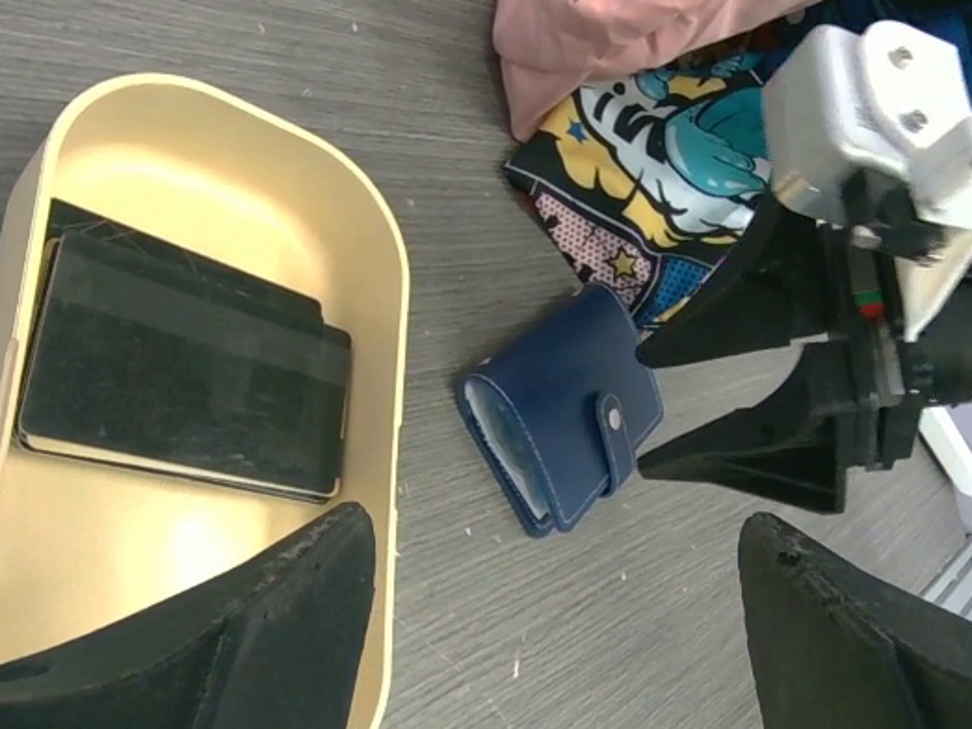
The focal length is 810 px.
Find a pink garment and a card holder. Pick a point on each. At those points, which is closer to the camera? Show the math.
Pink garment: at (616, 23), depth ≈ 29.2 cm
Card holder: at (562, 432), depth ≈ 33.1 cm
Compare the depths: 29.2 < 33.1
Answer: pink garment
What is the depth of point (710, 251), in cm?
39.9
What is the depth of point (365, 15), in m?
0.315
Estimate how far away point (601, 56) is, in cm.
30.9
